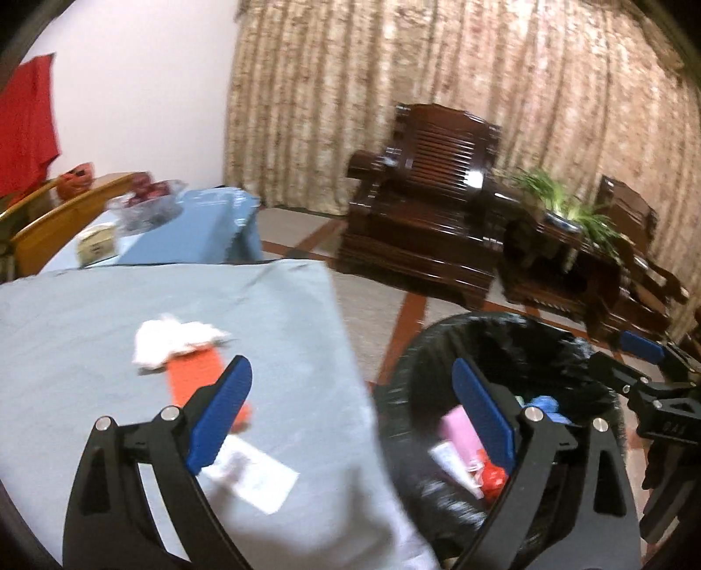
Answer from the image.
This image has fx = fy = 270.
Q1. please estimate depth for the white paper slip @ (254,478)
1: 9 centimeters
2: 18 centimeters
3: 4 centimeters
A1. 2

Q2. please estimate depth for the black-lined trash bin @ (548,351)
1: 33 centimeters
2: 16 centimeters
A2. 1

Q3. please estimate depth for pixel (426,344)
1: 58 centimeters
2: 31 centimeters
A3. 2

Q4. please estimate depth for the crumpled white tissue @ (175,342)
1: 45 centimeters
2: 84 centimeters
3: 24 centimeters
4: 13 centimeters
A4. 3

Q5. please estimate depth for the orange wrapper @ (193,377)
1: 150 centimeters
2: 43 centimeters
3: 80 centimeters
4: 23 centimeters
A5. 4

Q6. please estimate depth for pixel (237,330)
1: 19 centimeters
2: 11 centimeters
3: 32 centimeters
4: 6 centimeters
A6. 3

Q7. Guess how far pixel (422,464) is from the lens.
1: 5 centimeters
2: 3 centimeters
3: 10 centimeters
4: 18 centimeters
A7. 4

